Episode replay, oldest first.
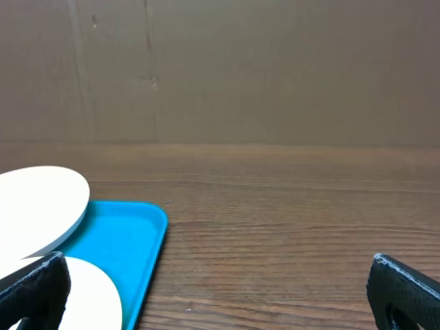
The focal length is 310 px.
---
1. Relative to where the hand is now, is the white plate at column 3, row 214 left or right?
Left
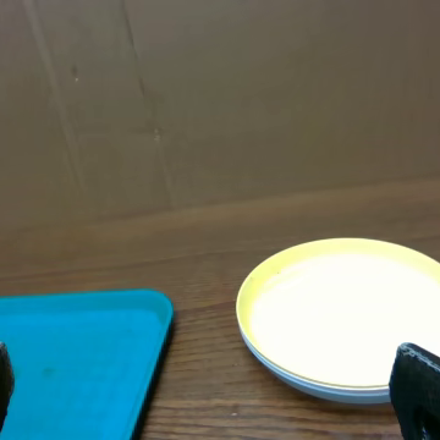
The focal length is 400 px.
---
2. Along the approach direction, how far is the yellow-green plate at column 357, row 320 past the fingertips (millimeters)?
202 mm
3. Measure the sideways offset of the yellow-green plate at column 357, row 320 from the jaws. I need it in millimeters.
135 mm right
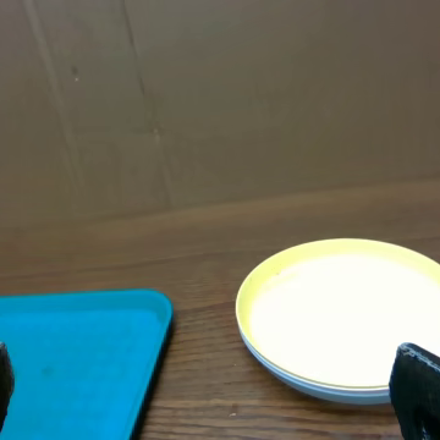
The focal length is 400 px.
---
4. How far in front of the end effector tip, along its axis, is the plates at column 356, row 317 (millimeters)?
208 mm
